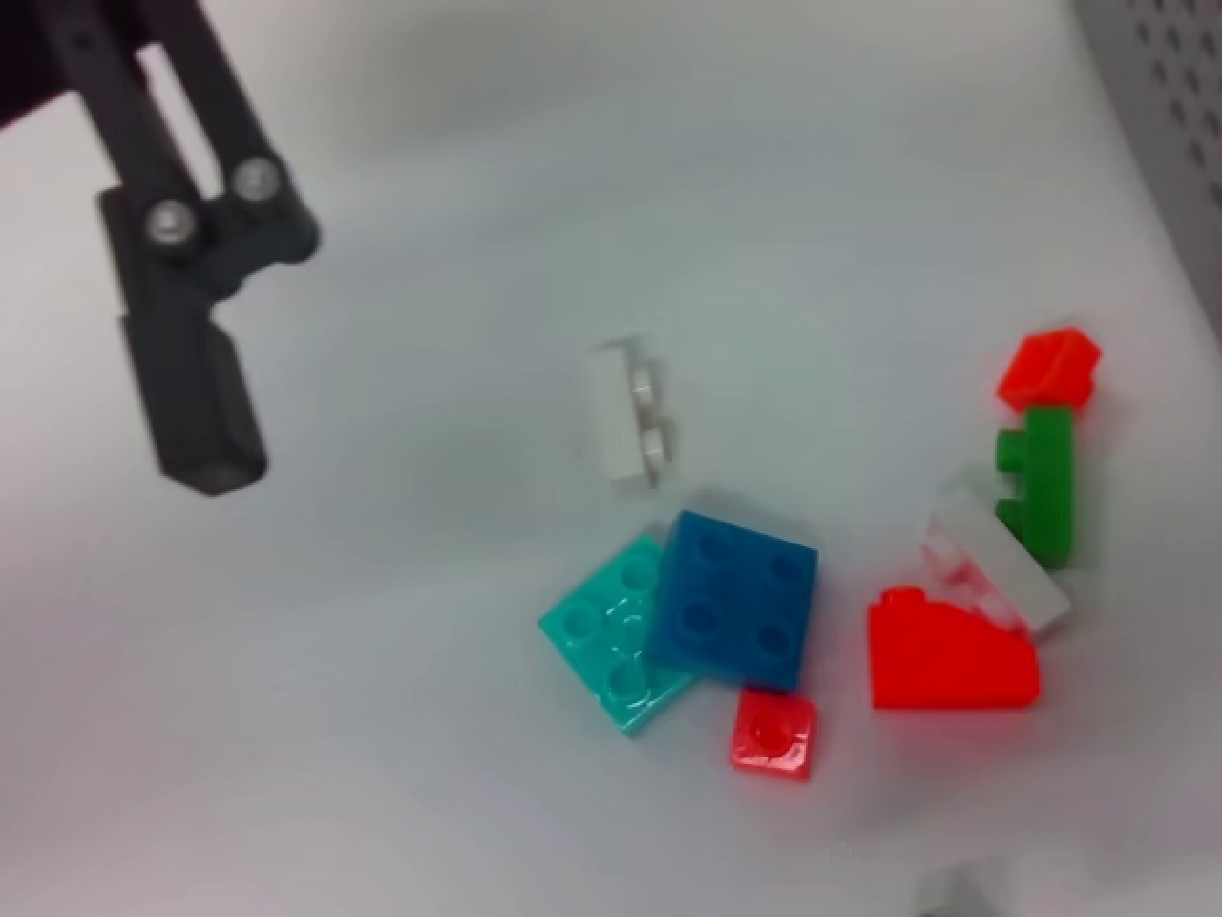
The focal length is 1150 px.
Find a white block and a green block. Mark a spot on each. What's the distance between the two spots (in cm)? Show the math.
White block: at (969, 549), depth: about 23.8 cm
Green block: at (1037, 453), depth: about 24.2 cm
Difference across the image: about 2.5 cm
Depth difference = 24.2 - 23.8 = 0.4 cm
Distance = sqrt(difference across the image^2 + depth difference^2) = sqrt(2.5^2 + 0.4^2) = 2.5 cm
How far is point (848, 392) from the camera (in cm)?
26.7
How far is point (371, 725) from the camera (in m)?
0.259
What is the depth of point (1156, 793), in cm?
22.9
